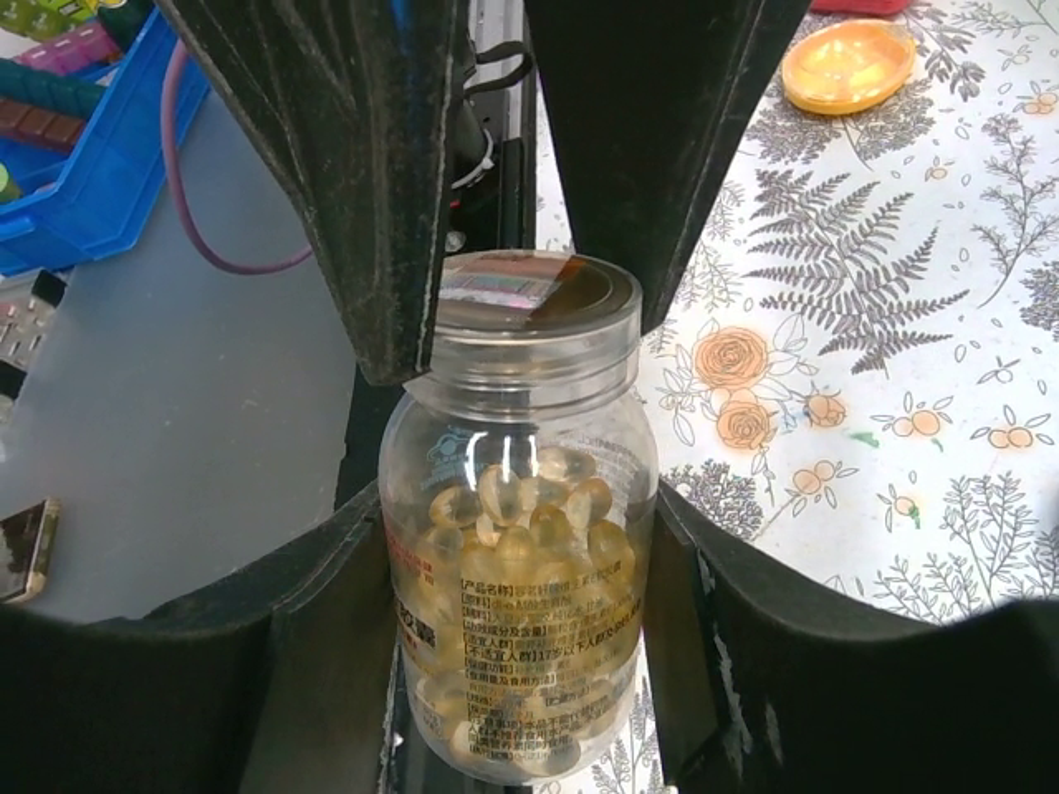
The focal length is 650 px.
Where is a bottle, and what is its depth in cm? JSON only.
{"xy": [520, 455], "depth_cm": 9.9}
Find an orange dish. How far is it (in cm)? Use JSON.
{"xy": [848, 66], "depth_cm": 40.2}
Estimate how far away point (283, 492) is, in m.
0.424
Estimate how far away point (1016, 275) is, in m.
0.319
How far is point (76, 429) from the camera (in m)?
0.540
